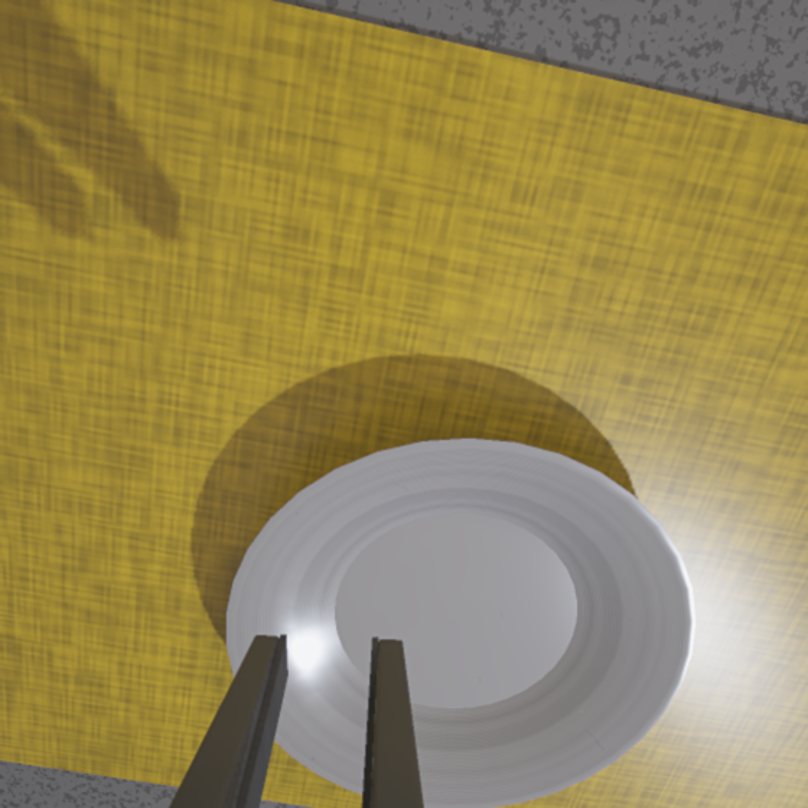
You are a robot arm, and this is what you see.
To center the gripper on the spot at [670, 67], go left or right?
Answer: Right
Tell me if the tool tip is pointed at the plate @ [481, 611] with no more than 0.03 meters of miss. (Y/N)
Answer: N
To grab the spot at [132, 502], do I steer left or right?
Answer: Left
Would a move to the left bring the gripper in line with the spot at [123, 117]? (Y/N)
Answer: Y
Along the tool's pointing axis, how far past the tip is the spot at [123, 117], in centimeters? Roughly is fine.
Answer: 8 centimeters
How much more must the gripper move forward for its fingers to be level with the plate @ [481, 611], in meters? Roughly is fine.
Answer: 0.07 meters
